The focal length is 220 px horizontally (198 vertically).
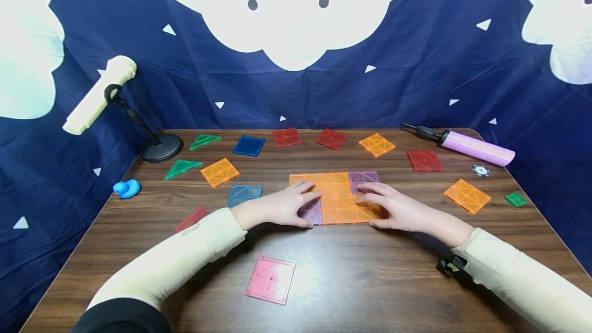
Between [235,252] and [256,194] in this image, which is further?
[256,194]

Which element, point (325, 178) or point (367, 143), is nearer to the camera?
point (325, 178)

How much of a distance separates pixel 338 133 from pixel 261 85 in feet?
0.89

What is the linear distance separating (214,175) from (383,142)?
478 mm

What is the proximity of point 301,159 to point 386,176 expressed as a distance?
22.9 cm

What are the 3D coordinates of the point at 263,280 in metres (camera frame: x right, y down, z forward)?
(-0.075, 0.235, 0.404)

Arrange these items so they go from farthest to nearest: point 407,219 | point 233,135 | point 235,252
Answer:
point 233,135
point 235,252
point 407,219

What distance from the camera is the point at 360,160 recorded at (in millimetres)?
599

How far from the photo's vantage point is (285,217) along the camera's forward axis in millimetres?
409

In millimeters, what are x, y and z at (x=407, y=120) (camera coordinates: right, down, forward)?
(308, -150, 648)

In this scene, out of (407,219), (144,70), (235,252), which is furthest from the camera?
(144,70)

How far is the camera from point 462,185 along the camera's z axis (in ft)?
1.75

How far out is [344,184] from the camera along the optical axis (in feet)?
1.78

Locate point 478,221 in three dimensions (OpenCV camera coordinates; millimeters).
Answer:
(386, 136, 480)

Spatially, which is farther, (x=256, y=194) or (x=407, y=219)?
(x=256, y=194)

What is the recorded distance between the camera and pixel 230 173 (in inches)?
22.29

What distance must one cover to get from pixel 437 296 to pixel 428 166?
1.103 feet

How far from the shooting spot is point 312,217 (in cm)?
48.4

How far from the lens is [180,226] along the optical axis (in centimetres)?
47.8

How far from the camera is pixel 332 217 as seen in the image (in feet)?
1.59

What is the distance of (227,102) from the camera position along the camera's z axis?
599 millimetres

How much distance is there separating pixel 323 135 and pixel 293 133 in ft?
0.31

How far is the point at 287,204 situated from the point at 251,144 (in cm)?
29.2
